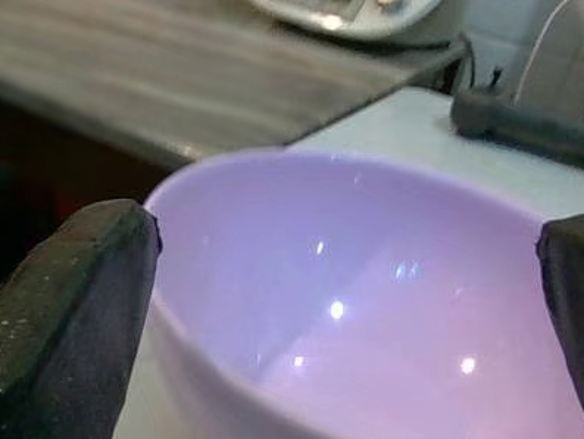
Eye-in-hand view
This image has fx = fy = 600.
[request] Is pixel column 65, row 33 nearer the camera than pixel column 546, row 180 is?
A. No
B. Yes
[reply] A. No
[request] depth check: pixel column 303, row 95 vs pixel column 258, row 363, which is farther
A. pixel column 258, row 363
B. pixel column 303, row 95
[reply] B. pixel column 303, row 95
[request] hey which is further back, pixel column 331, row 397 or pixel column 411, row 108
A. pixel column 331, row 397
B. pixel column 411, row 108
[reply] B. pixel column 411, row 108
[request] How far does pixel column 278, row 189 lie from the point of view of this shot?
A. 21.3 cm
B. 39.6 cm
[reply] A. 21.3 cm
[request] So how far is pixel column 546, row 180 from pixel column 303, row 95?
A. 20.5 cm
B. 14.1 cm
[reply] A. 20.5 cm
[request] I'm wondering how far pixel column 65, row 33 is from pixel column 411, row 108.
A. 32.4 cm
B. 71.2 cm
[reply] A. 32.4 cm
